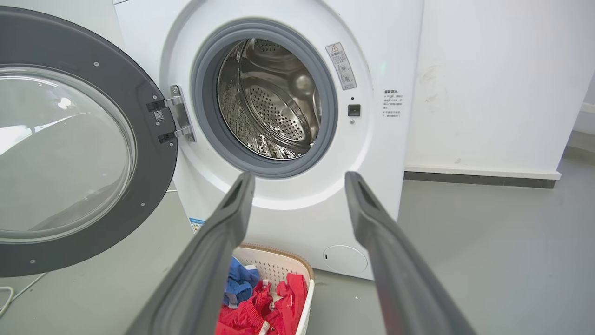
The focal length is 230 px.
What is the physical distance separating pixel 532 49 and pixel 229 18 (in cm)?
97.1

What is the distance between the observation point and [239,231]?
0.288 ft

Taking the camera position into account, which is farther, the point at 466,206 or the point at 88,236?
the point at 466,206

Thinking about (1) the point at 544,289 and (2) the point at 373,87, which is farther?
(1) the point at 544,289

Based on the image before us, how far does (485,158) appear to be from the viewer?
918 mm

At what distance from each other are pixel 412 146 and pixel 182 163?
892 millimetres

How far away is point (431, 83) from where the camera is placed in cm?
86.7

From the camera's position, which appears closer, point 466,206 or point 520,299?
point 520,299

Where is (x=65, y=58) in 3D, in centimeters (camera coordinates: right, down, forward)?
(-39.4, -18.2, 37.4)

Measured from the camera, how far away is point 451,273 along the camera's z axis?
2.055 feet

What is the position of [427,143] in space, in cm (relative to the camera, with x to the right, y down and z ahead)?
(56.0, -9.4, 96.7)

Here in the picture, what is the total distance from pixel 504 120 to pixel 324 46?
0.862 metres

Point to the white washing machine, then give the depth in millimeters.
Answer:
[288,205], 574 millimeters

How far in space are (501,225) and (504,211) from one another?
0.315ft

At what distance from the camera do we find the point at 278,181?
566 mm

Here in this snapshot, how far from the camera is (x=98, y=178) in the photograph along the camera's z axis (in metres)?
0.447

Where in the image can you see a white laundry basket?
(304, 279)

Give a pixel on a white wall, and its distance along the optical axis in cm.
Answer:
[488,84], 80.8 cm

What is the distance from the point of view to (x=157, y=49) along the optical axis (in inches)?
19.09

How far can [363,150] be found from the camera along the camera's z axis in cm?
45.3
